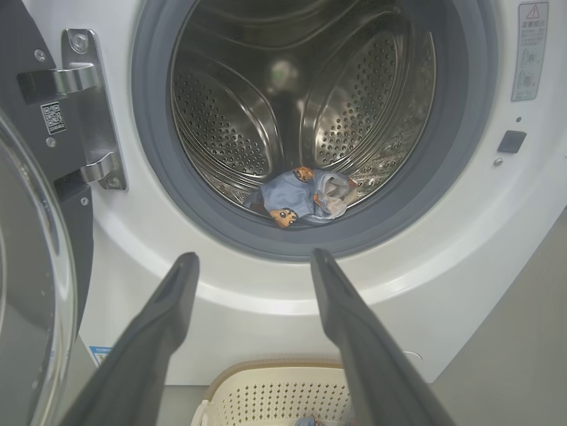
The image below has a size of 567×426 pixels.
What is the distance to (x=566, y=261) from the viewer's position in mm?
884

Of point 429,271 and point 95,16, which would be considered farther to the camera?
point 429,271

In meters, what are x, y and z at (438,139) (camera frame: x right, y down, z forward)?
(0.157, -0.075, 0.301)

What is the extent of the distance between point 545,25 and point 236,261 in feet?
1.178

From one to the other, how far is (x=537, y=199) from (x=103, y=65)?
43.2 centimetres

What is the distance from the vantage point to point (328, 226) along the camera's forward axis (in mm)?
356

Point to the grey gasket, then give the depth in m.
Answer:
(150, 148), 0.256 m

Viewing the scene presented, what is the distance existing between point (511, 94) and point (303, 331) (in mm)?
348

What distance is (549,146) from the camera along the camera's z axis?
282 millimetres

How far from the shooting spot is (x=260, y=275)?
0.358 m

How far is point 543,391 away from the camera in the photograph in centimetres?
53.2

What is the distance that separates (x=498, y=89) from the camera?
0.853ft

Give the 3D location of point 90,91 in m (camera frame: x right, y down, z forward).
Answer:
(-0.158, -0.099, 0.218)

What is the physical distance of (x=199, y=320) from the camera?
1.205 feet

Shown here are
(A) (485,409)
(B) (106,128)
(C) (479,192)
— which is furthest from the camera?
(A) (485,409)

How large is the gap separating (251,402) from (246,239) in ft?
0.861

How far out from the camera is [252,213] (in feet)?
1.233
